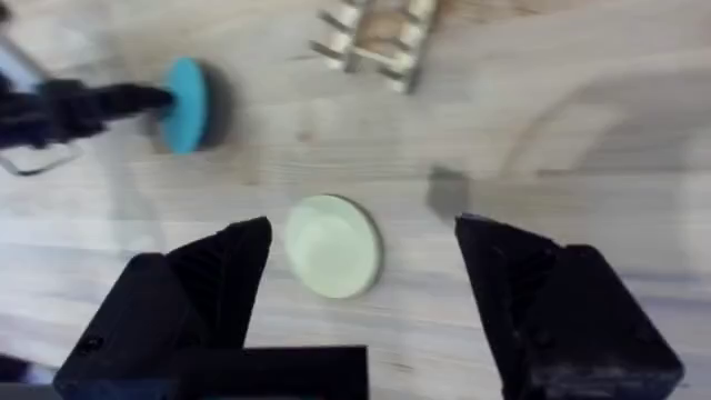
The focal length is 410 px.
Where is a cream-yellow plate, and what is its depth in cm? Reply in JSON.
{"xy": [331, 245], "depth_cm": 45.2}
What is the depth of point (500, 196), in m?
0.376
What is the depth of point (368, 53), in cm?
40.2
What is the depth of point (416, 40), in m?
0.373
